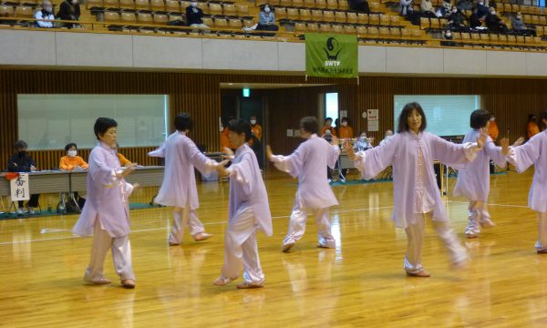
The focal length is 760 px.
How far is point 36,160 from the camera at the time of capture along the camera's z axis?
1867 cm

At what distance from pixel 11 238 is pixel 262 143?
15599 mm

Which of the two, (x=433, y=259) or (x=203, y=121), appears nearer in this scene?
(x=433, y=259)

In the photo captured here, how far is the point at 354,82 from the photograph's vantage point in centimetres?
2367

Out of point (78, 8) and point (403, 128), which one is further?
point (78, 8)

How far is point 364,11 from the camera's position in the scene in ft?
79.1

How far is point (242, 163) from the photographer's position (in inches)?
276

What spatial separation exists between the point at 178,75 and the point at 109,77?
77.8 inches

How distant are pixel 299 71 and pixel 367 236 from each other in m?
10.8

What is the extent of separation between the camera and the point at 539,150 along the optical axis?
8.73 metres

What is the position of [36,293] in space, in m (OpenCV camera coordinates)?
(-2.29, 1.25, 7.28)

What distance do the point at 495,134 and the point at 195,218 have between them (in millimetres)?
15980

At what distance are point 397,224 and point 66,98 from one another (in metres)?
13.4

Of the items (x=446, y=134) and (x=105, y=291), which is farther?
(x=446, y=134)

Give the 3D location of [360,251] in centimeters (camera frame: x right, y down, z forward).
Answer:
(107, 108, 931)

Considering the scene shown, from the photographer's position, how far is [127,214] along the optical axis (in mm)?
7609

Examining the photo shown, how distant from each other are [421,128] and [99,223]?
3.34m

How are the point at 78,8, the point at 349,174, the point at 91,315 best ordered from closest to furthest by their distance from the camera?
1. the point at 91,315
2. the point at 78,8
3. the point at 349,174

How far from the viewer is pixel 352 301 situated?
22.0ft

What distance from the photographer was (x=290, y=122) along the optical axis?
85.9ft

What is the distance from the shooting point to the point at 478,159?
34.1 feet

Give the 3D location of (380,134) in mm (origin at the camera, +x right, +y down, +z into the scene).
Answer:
(3467, -959, 24453)

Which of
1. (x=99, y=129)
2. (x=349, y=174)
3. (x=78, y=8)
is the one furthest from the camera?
(x=349, y=174)
